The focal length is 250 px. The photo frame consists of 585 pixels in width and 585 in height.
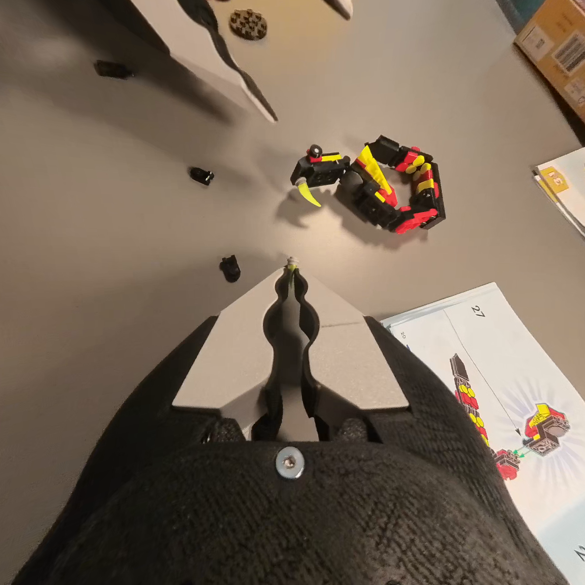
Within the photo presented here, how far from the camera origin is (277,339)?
14.3 centimetres

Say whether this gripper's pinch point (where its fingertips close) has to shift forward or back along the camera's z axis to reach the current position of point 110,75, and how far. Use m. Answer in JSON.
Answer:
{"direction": "forward", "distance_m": 0.019}

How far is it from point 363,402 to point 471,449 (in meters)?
0.024

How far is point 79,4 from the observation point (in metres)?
0.187

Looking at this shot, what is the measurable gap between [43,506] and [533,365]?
27.2 cm

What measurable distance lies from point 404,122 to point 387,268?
0.144 m

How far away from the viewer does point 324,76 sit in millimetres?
215

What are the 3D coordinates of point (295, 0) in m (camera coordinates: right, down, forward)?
(0.003, -0.282, 0.237)

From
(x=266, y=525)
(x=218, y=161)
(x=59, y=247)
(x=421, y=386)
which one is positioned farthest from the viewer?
(x=218, y=161)

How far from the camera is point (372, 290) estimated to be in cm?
16.4

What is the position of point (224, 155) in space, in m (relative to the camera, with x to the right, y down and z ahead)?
(-0.048, -0.096, 0.173)

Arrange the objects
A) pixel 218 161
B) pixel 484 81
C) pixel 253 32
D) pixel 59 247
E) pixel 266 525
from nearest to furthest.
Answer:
1. pixel 266 525
2. pixel 59 247
3. pixel 218 161
4. pixel 253 32
5. pixel 484 81

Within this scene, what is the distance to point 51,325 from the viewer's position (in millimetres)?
125

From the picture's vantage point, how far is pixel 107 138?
0.525 ft

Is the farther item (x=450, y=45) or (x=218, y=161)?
(x=450, y=45)

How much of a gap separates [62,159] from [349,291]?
0.196 metres

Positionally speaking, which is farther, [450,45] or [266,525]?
[450,45]

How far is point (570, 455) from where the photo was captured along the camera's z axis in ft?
0.460

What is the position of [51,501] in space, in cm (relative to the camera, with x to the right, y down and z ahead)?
(-10.4, 9.0, 10.6)

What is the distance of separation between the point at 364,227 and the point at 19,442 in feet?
0.715

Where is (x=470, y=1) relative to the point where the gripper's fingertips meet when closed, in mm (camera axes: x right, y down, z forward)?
(216, -341, 145)

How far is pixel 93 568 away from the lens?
1.50 inches

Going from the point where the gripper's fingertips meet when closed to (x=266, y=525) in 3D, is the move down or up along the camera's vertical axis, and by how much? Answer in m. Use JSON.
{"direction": "down", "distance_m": 0.054}

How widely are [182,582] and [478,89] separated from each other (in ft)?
1.276

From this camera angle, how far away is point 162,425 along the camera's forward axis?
61 millimetres

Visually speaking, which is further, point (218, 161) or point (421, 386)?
point (218, 161)

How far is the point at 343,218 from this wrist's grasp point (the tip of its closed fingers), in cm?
5.9
